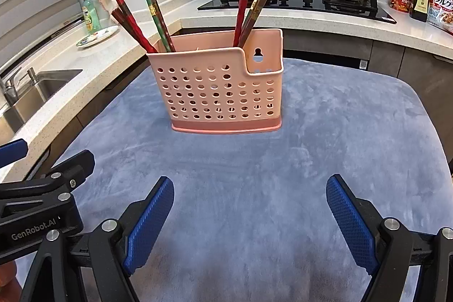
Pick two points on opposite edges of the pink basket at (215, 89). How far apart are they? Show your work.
Physical size ≈ 15.9 cm
Opposite edges: (214, 32), (219, 133)
Apparent size = √((219 − 214)² + (133 − 32)²) = 101 px
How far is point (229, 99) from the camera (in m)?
0.314
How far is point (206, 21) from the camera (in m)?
0.715
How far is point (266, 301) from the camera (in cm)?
17.3
